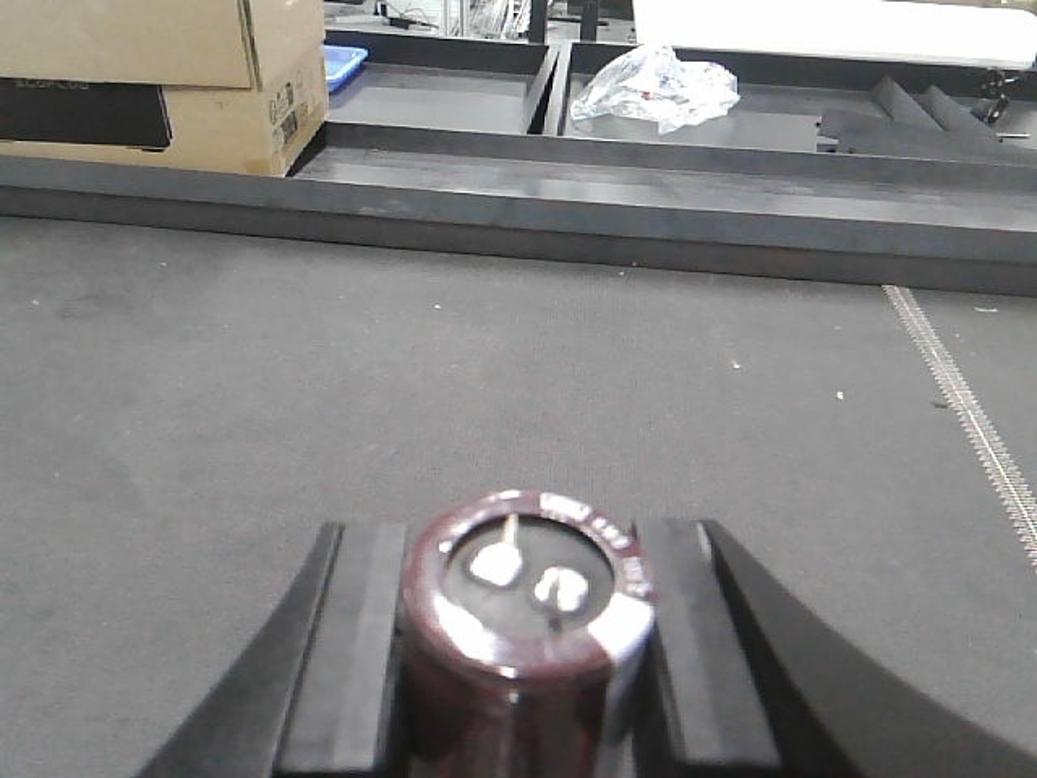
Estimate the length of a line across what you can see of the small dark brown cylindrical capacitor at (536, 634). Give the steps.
Real span ≈ 2.6 cm
Edge pixels: (405, 634), (647, 634)
Span in pixels = 647 − 405 = 242 px
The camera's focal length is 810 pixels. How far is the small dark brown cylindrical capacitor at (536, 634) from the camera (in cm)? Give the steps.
Distance from the camera = focal length × real span / span in pixels = 810 × 2.6 / 242 = 8.7 cm
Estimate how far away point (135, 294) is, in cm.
82.5
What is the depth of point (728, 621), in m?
0.092
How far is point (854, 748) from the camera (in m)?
0.066
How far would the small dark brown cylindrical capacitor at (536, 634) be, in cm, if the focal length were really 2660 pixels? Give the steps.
Distance from the camera = focal length × real span / span in pixels = 2660 × 2.6 / 242 = 28.6 cm
